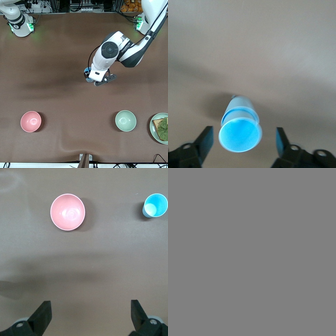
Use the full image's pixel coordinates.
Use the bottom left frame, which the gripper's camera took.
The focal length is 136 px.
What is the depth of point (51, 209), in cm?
50.9
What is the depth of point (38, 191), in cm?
55.4
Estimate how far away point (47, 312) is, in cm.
14.0
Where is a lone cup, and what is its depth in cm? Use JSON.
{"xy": [155, 205], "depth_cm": 50.5}
